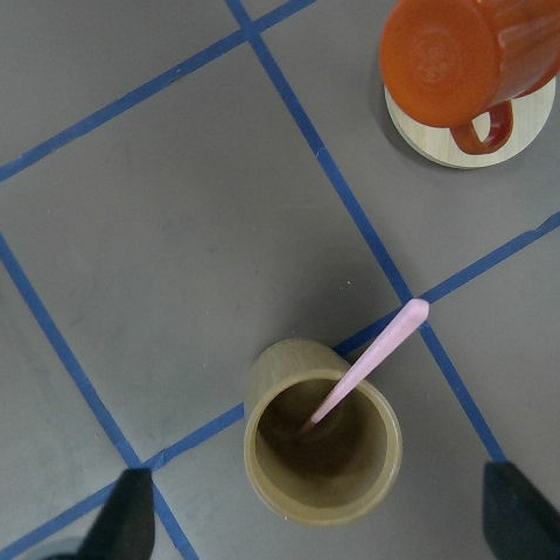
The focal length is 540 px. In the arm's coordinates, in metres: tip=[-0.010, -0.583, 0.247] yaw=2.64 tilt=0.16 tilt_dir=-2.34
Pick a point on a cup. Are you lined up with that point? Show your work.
Cup: at (324, 477)
Where the gripper would land: (278, 373)
Gap right in the picture ≈ 0.024 m
Gap up in the picture ≈ -0.053 m
Picture right, in the arm's axes = (cos(yaw), sin(yaw)) = (cos(2.64), sin(2.64)) = (-0.877, 0.481)
Picture up, in the arm's axes = (-sin(yaw), cos(yaw)) = (-0.481, -0.877)
Move = gap right × picture right + gap up × picture up = 0.024 × (-0.877, 0.481) + (-0.053) × (-0.481, -0.877) = (0.004, 0.058) m
Goal = tip + move = (-0.010, -0.583) + (0.004, 0.058) = (-0.006, -0.525) m
Distance to move = √(0.004² + 0.058²) = 0.058 m
Lined up (within 0.02 m)? 0.058 ≥ 0.02, so no
